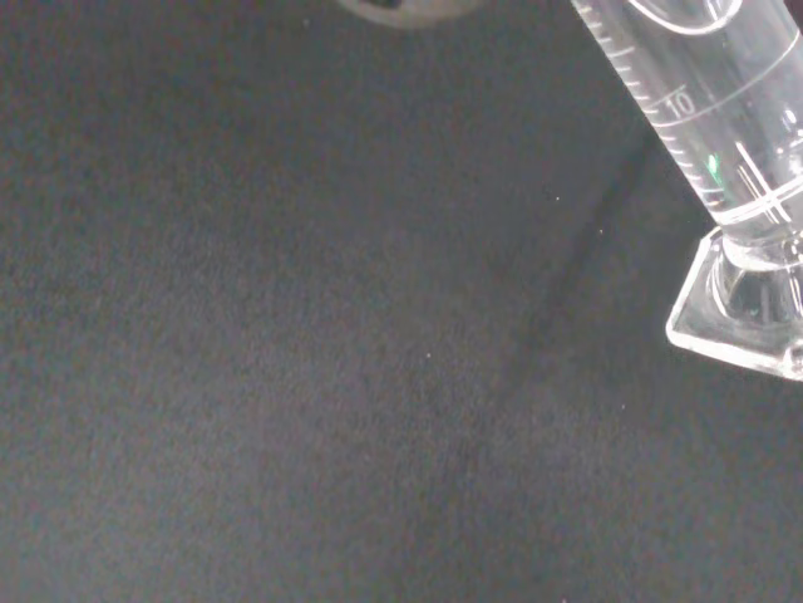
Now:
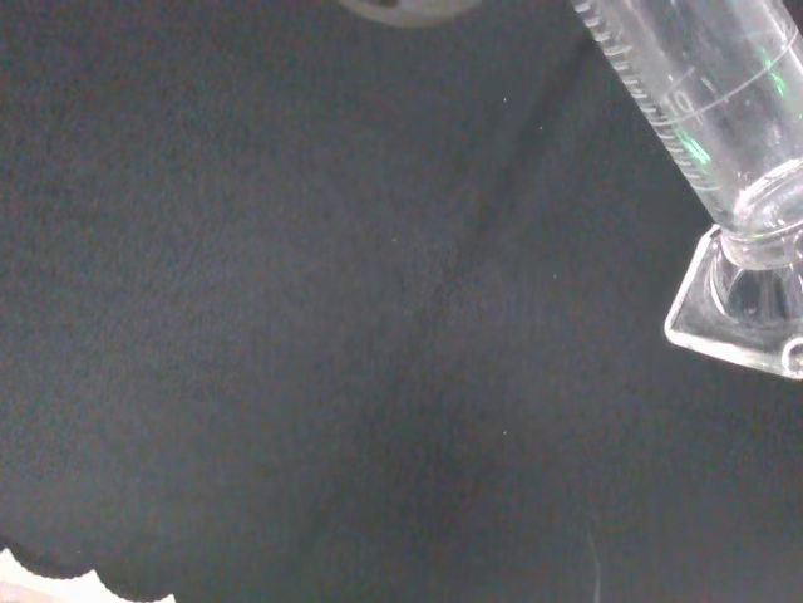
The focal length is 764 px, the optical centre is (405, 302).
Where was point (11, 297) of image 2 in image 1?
[0, 404]
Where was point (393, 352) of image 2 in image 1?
[425, 489]
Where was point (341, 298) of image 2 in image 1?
[366, 420]
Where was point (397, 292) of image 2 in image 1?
[431, 416]
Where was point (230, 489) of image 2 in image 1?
out of view
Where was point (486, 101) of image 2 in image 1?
[535, 198]
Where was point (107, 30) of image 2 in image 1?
[123, 119]
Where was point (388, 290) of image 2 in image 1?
[420, 414]
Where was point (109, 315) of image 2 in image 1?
[103, 430]
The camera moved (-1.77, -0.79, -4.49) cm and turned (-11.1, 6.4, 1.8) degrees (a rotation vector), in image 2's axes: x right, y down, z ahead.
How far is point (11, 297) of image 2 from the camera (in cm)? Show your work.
Same point in image 1: (0, 404)
Lens distortion: small
With the camera's turn undone = (0, 404) rotated by (11.1, -6.4, -1.8) degrees = (-111, 272)
Shift in x = -111 - 11 = -122 px
Pixels from centre = -111 - 405 = -516 px
Depth = (focal length * move right - pixels from centre * move ahead) / shift = (764 * (-1.77) - (-516) * (-4.49)) / (-122) = (-1352.28 - 2316.84) / (-122) = -3669.12 / (-122) = 30.1 cm
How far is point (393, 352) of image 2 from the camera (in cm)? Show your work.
Same point in image 1: (425, 489)
Lens distortion: small
With the camera's turn undone = (425, 489) rotated by (11.1, -6.4, -1.8) degrees = (343, 338)
Shift in x = 343 - 393 = -50 px
Pixels from centre = 343 - 405 = -62 px
Depth = (focal length * move right - pixels from centre * move ahead) / shift = (764 * (-1.77) - (-62) * (-4.49)) / (-50) = (-1352.28 - 278.38) / (-50) = -1630.66 / (-50) = 32.6 cm
